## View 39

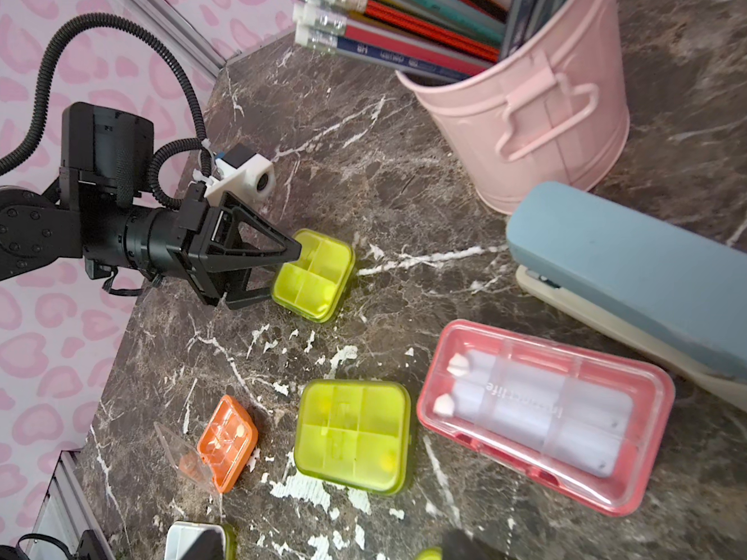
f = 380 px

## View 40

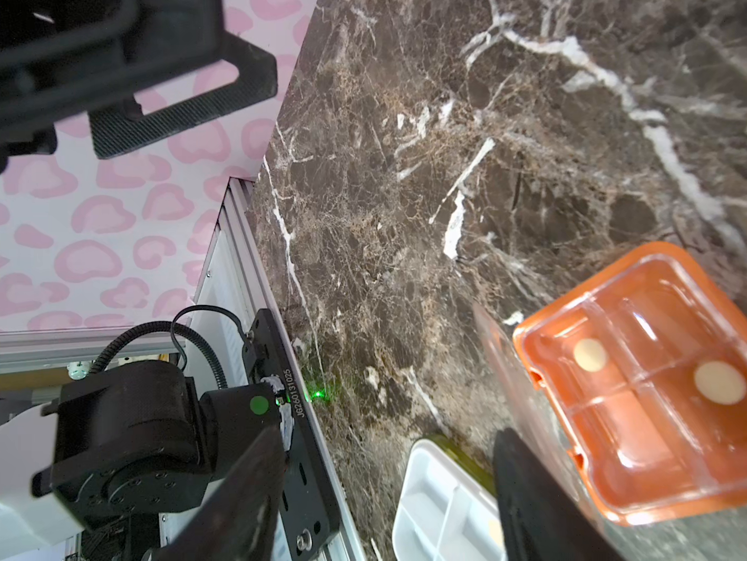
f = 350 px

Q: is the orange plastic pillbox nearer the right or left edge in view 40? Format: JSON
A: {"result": "right"}
